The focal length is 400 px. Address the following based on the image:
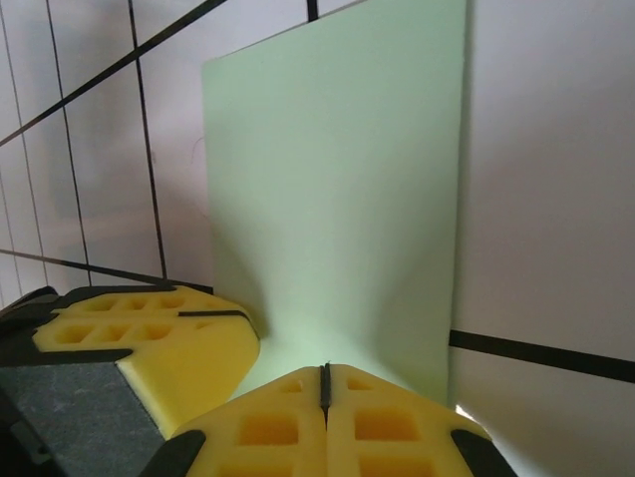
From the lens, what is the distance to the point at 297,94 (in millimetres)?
111

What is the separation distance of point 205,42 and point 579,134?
4.64 inches

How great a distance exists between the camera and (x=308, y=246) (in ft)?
0.382

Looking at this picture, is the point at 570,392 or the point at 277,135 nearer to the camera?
the point at 570,392

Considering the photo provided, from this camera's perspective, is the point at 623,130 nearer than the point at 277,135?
Yes

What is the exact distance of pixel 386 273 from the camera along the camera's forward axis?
0.328 ft

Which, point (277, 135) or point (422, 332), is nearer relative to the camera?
point (422, 332)

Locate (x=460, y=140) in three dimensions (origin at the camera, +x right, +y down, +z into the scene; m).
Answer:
(0.030, -0.021, 0.083)

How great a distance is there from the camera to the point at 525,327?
0.079 m

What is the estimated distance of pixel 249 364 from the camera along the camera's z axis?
0.428ft

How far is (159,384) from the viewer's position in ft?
0.356

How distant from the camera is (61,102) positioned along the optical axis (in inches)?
9.29

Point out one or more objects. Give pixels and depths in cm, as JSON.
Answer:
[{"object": "paper", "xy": [338, 179], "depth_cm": 10.6}]

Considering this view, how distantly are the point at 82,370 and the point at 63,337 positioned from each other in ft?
0.076

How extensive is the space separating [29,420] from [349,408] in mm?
98

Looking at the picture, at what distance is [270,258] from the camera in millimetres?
128

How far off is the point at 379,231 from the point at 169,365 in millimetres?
70

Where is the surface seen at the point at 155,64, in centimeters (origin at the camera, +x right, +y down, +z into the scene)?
(-6.6, -7.0, 15.9)
